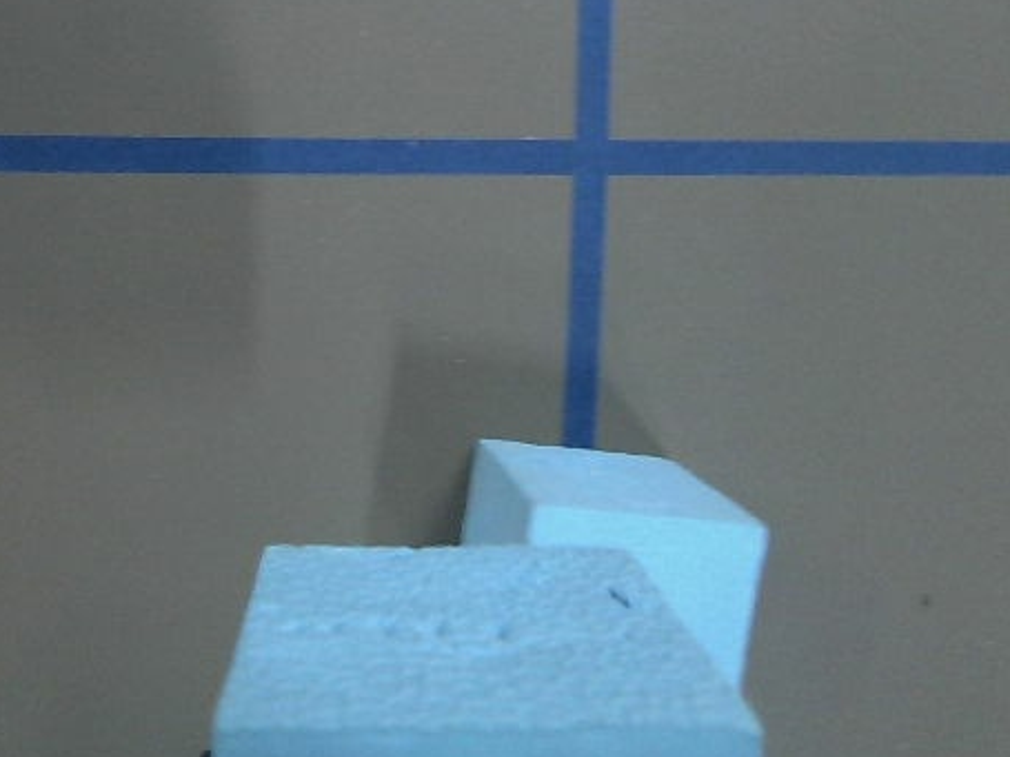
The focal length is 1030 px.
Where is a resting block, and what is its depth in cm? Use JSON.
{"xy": [622, 531], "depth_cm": 23.8}
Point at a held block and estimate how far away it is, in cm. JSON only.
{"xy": [478, 669], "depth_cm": 11.7}
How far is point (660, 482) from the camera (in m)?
0.273
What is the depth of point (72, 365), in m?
0.286
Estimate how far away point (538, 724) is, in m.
0.106
